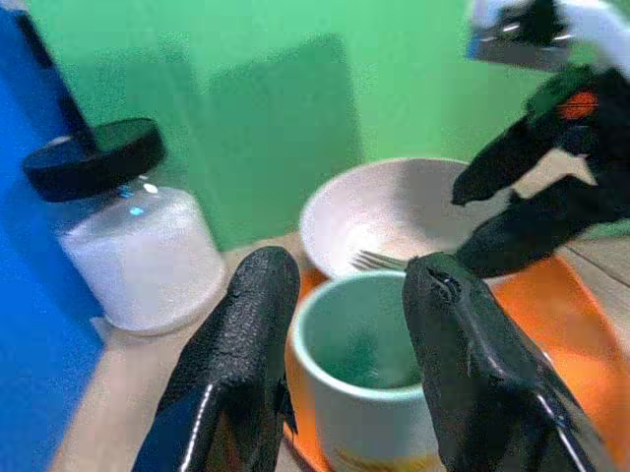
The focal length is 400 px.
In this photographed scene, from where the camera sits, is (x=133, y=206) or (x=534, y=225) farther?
(x=133, y=206)

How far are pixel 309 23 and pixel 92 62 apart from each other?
176mm

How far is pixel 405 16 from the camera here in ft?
1.150

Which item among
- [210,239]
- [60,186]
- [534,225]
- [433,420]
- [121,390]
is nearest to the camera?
[433,420]

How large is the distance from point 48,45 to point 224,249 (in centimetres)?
22.5

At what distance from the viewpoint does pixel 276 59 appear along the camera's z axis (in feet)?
1.131

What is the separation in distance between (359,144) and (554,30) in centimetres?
25.7

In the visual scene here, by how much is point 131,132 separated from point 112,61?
7.8cm

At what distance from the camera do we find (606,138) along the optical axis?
0.166 meters

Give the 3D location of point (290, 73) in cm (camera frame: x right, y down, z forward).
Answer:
(-2.4, -14.4, 35.4)

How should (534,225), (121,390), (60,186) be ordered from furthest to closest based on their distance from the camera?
(121,390) > (60,186) > (534,225)

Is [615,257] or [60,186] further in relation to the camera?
[615,257]

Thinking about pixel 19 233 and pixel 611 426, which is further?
pixel 19 233

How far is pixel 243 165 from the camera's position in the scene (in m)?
0.386

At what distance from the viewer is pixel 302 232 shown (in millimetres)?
305

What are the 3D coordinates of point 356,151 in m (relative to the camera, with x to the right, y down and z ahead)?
(0.039, -0.086, 0.409)

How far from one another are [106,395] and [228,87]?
26.6 centimetres

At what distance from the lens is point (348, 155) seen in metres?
0.409

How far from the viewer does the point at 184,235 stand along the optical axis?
31.6 centimetres

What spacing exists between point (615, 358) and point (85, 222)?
1.131 ft

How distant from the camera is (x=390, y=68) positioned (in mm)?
372

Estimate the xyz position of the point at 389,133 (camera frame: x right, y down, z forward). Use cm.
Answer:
(7.2, -10.4, 40.6)

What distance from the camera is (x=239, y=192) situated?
398mm
